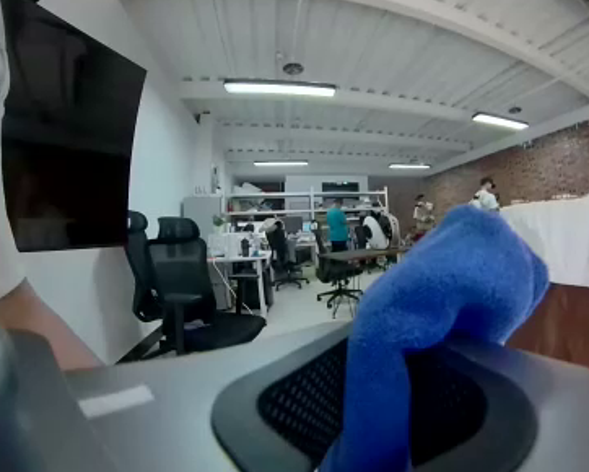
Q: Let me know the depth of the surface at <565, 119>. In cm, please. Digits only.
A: 201.1
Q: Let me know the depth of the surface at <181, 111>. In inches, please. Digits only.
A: 124.1
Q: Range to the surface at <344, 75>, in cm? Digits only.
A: 262.9
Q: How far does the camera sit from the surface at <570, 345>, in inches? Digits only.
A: 15.2
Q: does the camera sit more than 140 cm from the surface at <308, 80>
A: yes
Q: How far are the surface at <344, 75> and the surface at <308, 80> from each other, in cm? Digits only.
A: 47.4
